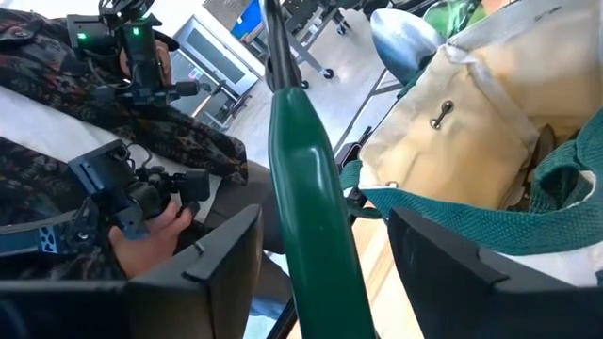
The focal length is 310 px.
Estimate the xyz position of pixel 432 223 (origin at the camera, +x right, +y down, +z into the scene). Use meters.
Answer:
(0.039, 0.016, 0.089)

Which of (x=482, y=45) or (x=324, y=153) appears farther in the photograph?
(x=482, y=45)

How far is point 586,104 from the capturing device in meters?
0.22

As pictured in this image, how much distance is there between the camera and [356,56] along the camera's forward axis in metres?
3.46

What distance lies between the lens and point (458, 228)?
0.450 ft

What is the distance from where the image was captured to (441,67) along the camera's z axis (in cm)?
22.3

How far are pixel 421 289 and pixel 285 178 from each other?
49 millimetres

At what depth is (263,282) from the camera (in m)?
0.84

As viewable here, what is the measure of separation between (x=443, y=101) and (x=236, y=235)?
20.6cm

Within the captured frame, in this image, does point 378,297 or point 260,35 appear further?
point 260,35

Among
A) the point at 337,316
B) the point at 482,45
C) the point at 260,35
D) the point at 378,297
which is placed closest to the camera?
the point at 337,316

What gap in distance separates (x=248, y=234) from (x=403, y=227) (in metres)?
0.05

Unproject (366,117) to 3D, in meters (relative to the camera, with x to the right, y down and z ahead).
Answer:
(0.518, -0.397, 2.409)

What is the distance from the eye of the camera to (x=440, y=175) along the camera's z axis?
0.755ft

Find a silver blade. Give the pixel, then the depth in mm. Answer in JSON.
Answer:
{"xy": [405, 34], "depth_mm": 235}

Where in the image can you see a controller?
(142, 207)

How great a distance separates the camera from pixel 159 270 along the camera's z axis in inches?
2.46

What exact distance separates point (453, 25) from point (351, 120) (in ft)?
7.14

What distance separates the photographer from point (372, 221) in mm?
385
